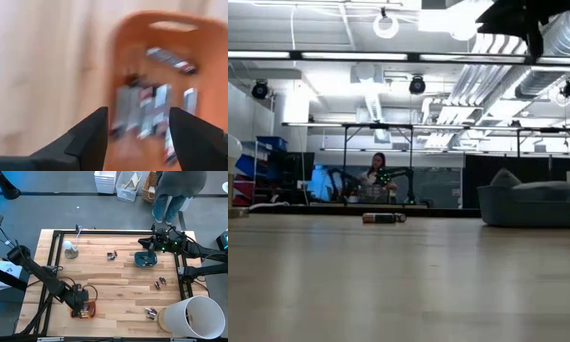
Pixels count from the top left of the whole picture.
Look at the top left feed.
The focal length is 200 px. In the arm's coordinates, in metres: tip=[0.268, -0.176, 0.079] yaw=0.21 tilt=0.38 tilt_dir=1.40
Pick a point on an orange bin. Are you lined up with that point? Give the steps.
Orange bin: at (220, 81)
Going straight down, the gripper lands at: (121, 102)
Gap right in the image ≈ 0.086 m
Gap up in the image ≈ 0.020 m
Image right, in the arm's axes = (cos(yaw), sin(yaw)) = (cos(0.21), sin(0.21)) = (0.978, 0.208)
Image up, in the arm's axes = (-sin(yaw), cos(yaw)) = (-0.208, 0.978)
Move = gap right × image right + gap up × image up = 0.086 × (0.978, 0.208) + 0.020 × (-0.208, 0.978) = (0.080, 0.037) m
New position = tip + move = (0.268, -0.176) + (0.080, 0.037) = (0.348, -0.139) m
Length of the move = √(0.080² + 0.037²) = 0.088 m
Lined up (within 0.02 m)? 0.088 ≥ 0.02, so no
